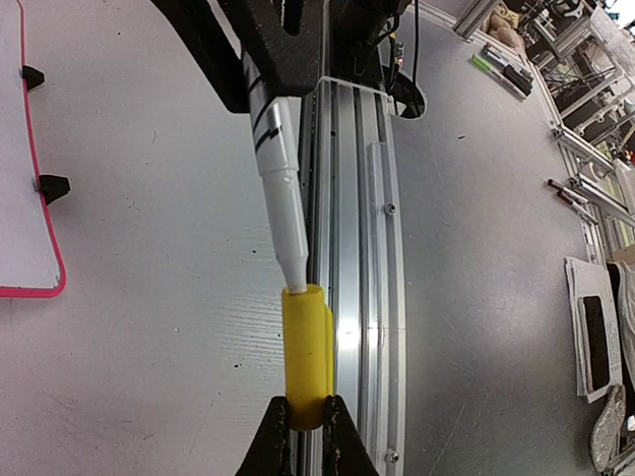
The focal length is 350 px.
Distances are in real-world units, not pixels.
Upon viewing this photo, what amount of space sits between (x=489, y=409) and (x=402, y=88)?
41.8 cm

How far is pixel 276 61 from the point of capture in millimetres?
72

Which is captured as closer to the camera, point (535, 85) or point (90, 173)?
point (90, 173)

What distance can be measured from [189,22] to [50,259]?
23.0cm

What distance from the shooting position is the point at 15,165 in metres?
0.20

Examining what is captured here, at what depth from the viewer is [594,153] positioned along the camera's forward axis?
0.60 meters

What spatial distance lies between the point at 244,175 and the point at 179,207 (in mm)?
71

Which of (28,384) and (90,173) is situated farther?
(90,173)

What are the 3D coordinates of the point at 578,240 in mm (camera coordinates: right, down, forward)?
(457, 7, 488)

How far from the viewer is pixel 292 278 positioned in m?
0.08

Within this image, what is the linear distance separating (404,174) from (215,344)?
0.27 metres

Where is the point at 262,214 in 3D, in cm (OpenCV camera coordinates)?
(-5.1, -2.2, 31.8)

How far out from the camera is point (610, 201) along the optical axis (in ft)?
1.81

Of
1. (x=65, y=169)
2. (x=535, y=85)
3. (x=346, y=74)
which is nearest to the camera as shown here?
(x=65, y=169)

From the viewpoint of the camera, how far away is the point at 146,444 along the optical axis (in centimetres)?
21.8

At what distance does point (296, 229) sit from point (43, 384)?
0.28 m

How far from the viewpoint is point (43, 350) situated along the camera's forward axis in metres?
0.21

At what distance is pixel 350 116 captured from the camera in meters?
0.39

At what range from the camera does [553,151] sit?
0.55 metres

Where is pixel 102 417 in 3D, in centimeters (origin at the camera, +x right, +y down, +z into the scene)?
(-16.9, 14.3, 21.2)

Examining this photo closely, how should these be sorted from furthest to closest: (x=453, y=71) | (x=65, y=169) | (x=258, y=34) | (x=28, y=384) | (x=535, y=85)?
(x=535, y=85), (x=453, y=71), (x=65, y=169), (x=28, y=384), (x=258, y=34)

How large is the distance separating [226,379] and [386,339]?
148 millimetres

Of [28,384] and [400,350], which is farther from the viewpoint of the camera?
[400,350]
